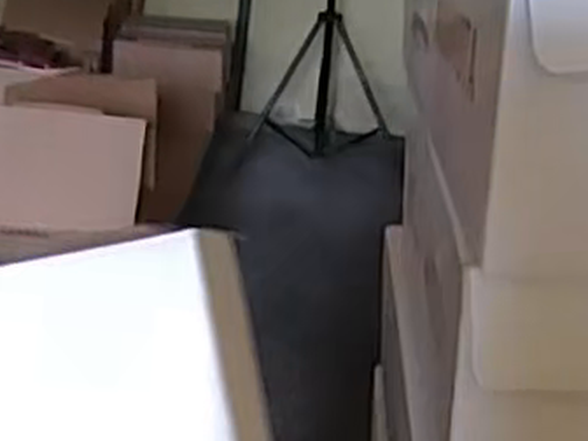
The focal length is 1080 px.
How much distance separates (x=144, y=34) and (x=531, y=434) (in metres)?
2.46

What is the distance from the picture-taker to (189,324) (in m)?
0.20

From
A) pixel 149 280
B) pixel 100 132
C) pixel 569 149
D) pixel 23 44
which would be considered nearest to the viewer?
pixel 149 280

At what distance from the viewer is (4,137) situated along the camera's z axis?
5.279 feet

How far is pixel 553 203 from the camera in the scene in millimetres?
282

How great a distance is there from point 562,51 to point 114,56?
2.45 m

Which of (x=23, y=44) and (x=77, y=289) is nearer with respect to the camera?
(x=77, y=289)

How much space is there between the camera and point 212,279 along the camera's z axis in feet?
0.67

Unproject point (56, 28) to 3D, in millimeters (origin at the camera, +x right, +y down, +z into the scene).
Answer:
(-565, -456, 2582)

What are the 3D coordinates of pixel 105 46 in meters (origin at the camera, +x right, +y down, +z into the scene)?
(-0.451, -0.416, 2.596)

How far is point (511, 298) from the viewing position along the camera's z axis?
29.3cm

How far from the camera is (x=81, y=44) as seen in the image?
2.55m

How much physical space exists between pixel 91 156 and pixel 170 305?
1434mm

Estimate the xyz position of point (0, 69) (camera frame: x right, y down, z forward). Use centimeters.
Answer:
(-63.3, -32.6, 233.5)

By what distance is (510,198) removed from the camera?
11.14 inches

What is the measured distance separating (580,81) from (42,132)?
140.8 cm

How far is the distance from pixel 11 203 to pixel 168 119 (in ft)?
3.14

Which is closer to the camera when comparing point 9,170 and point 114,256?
point 114,256

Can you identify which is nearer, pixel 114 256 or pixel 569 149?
pixel 114 256

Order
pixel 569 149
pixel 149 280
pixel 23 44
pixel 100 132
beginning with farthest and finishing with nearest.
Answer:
pixel 23 44 → pixel 100 132 → pixel 569 149 → pixel 149 280

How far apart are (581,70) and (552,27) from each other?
0.01 meters

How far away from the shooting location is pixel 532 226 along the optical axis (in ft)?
0.94

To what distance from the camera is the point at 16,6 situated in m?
2.64
